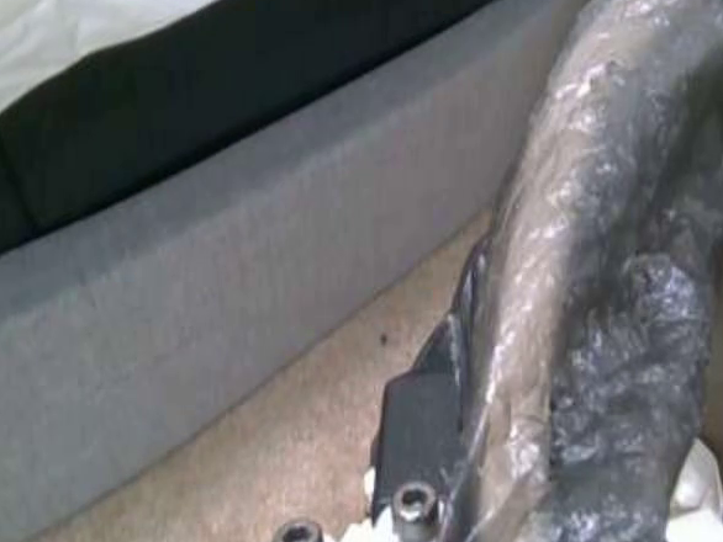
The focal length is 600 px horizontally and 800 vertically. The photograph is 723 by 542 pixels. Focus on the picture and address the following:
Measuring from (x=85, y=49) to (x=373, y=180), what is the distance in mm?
249

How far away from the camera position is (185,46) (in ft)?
1.36

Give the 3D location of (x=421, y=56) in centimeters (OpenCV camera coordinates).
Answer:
(5.7, -14.7, 56.3)

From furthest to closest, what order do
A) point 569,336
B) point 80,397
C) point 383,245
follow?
1. point 383,245
2. point 80,397
3. point 569,336

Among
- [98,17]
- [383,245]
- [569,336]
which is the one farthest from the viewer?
[383,245]

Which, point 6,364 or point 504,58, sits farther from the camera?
point 504,58

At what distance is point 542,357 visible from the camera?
9.7 cm

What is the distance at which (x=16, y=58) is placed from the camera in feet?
1.04

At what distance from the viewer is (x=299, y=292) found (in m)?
0.53

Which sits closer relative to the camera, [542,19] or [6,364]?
[6,364]

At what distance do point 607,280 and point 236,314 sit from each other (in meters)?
0.41

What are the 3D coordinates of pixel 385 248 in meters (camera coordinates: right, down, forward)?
(0.025, -0.015, 0.582)

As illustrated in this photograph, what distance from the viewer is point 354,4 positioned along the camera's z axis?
1.604 ft

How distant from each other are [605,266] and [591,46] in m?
0.04

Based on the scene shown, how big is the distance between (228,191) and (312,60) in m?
0.10

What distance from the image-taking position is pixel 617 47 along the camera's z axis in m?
0.12

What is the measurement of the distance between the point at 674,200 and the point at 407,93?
0.44 m

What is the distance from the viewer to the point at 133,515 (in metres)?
0.48

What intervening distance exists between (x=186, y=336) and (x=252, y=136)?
0.410 feet

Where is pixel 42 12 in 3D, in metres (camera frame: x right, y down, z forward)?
(-0.150, -0.091, 0.313)

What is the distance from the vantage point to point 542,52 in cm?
66.8

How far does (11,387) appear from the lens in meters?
0.41

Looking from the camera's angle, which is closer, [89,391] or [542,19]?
[89,391]
